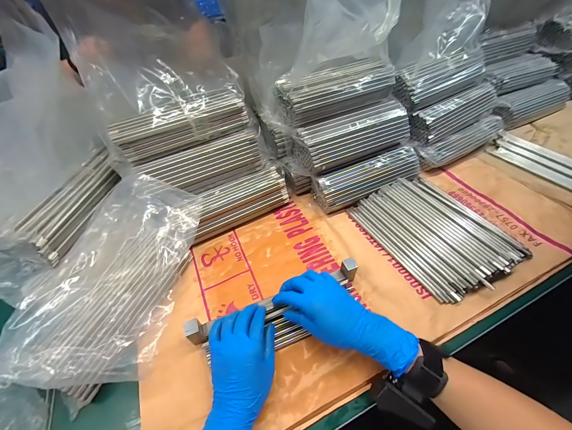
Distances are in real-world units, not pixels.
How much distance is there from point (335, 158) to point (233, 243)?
0.263 metres

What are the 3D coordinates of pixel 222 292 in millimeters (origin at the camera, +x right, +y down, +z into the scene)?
(-107, 130, 430)

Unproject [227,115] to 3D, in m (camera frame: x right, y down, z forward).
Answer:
(-0.113, -0.194, 0.490)

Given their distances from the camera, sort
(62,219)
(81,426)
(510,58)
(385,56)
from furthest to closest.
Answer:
(510,58) > (385,56) > (62,219) > (81,426)

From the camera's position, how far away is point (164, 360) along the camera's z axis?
1.155 ft

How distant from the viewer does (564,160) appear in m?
0.582

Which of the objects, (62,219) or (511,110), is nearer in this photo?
(62,219)

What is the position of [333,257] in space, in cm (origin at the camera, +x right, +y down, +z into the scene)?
(8.8, 7.9, 47.4)

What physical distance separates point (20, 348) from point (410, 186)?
2.192 feet

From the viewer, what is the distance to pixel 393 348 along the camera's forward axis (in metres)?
0.299

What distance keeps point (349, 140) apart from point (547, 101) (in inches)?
27.21

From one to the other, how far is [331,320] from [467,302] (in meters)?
0.241

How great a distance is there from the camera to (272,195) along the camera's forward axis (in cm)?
53.8

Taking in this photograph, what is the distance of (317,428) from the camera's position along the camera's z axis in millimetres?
310

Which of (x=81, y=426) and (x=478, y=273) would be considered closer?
(x=81, y=426)

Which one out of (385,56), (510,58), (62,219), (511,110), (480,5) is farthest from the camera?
(510,58)

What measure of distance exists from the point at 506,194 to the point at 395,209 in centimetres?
26.2

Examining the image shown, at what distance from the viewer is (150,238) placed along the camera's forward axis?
0.416 meters

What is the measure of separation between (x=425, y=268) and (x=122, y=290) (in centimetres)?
48.7

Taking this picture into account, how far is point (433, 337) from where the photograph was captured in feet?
1.202

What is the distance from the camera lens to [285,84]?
477 mm

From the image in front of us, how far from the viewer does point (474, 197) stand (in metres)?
0.550

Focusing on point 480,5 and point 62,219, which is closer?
point 62,219
